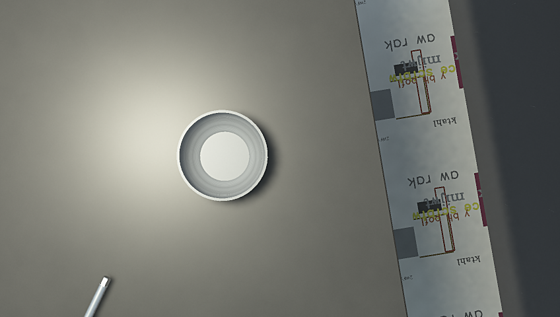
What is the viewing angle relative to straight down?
about 2°
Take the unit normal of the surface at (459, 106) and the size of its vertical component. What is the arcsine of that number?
about 90°
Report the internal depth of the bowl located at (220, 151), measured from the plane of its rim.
about 2.7cm
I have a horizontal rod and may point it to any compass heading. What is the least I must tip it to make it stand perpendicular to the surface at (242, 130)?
about 53°
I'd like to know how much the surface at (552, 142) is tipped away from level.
about 90°
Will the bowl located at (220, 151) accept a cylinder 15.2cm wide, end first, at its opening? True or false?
false
